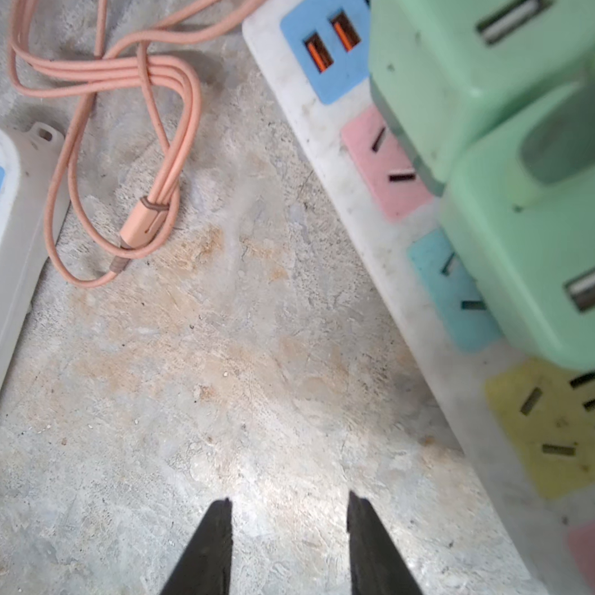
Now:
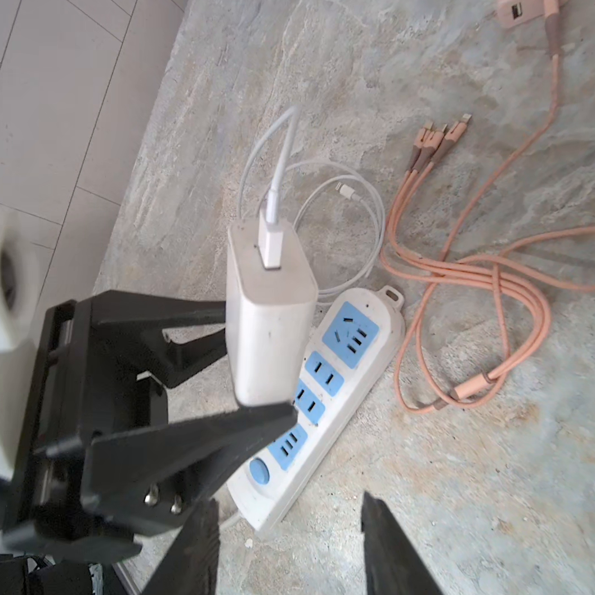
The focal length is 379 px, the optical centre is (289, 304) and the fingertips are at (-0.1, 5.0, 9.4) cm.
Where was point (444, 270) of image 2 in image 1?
[88, 73]
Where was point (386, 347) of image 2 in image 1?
[22, 197]
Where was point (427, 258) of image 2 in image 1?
[63, 61]
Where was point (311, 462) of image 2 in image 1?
out of view
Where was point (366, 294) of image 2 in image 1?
out of view
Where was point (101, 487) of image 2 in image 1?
out of view
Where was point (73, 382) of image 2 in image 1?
out of view
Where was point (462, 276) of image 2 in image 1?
[110, 77]
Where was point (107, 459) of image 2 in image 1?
out of view
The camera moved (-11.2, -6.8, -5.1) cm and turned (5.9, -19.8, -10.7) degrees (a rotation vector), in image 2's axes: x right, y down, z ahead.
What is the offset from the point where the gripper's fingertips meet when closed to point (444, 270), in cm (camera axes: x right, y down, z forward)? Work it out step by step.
Match in image 1: (88, 73)
Lens distortion: small
Corrected for the turn = (88, 73) rotated by (-5.9, 19.8, 10.7) degrees = (275, 124)
Parallax in x = 275 - 444 = -169 px
Pixels from centre = 275 - 289 = -14 px
Depth = (focal length · move right - pixels from centre · move ahead) / parallax = (379 · (-11.2) - (-14) · (-5.1)) / (-169) = (-4244.8 - 71.4) / (-169) = -4316.2 / (-169) = 25.5 cm
Right of the camera = (x - centre x) · depth / focal length = (444 - 289) · 25.5 / 379 = 10.4 cm
Down from the camera = (y - centre y) · depth / focal length = (270 - 304) · 25.5 / 379 = -2.3 cm
Offset = (right, down, depth) - fingertips = (10.4, -2.3, 25.5) - (-0.1, 5.0, 9.4) = (10.5, -7.3, 16.1) cm
Between the fingers? no
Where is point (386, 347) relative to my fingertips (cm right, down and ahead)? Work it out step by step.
Match in image 1: (22, 197)
Lens distortion: small
Corrected for the turn = (22, 197) rotated by (-5.9, 19.8, 10.7) degrees = (204, 222)
Parallax in x = 204 - 386 = -182 px
Pixels from centre = 204 - 289 = -85 px
Depth = (focal length · move right - pixels from centre · move ahead) / parallax = (379 · (-11.2) - (-85) · (-5.1)) / (-182) = (-4244.8 - 433.5) / (-182) = -4678.3 / (-182) = 25.7 cm
Right of the camera ≈ 6.6 cm
Down from the camera ≈ 2.7 cm
Offset = (right, down, depth) - fingertips = (6.6, 2.7, 25.7) - (-0.1, 5.0, 9.4) = (6.7, -2.3, 16.3) cm
Between the fingers? no
